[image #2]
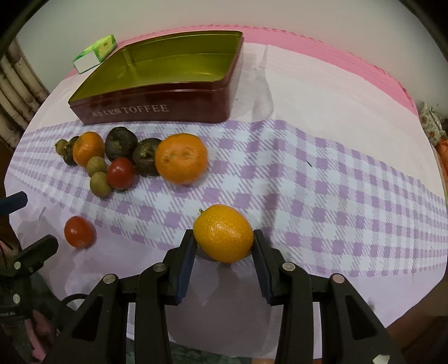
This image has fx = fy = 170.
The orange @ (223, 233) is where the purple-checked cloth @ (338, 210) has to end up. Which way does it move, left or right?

Left

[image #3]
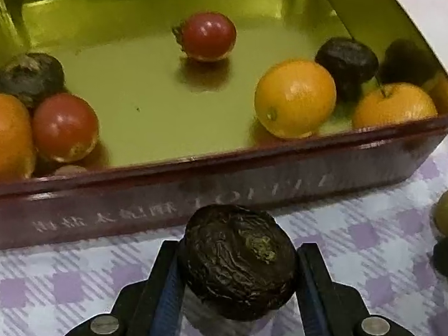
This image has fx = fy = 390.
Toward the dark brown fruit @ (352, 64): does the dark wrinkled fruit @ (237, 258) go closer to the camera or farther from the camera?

Farther

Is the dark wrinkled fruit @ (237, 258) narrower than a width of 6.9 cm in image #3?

Yes

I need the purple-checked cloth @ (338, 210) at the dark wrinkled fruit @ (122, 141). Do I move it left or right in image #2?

Left

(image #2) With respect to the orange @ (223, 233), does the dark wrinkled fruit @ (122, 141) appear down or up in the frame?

Up

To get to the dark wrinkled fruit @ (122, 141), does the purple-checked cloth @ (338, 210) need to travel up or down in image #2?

Up

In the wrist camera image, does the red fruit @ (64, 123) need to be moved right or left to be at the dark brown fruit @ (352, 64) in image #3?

Right

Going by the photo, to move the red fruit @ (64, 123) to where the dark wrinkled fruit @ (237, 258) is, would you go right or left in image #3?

Right

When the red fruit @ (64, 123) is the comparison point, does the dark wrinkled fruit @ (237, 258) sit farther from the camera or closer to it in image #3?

Closer

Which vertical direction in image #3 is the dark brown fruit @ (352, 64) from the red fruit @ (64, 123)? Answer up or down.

Up

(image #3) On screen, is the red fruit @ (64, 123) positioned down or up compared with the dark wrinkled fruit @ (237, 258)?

Up

